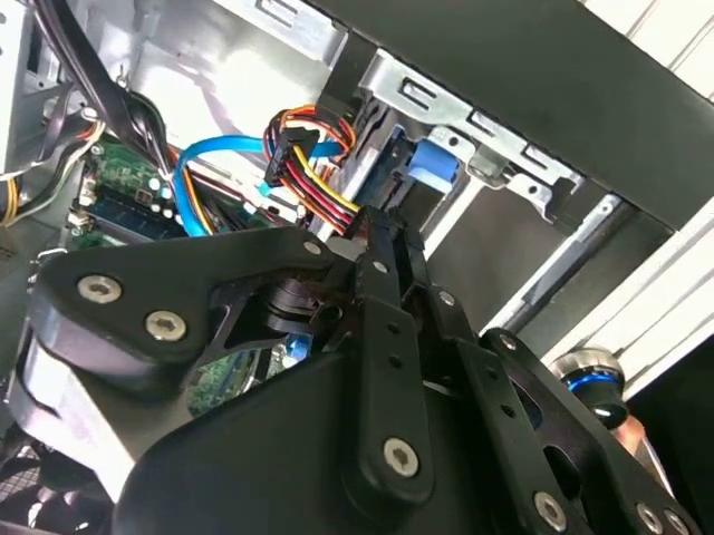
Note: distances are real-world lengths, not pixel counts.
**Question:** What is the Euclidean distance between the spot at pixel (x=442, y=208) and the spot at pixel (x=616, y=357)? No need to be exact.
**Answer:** About 35 centimeters

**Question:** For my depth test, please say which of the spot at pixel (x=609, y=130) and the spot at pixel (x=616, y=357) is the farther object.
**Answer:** The spot at pixel (x=616, y=357)

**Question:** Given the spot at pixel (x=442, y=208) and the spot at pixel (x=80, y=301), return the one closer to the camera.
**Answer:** The spot at pixel (x=80, y=301)

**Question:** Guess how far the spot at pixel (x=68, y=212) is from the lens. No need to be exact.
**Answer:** About 34 centimeters

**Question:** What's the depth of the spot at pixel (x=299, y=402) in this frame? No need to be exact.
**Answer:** About 7 centimeters

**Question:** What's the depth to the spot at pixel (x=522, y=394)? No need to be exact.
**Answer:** About 11 centimeters

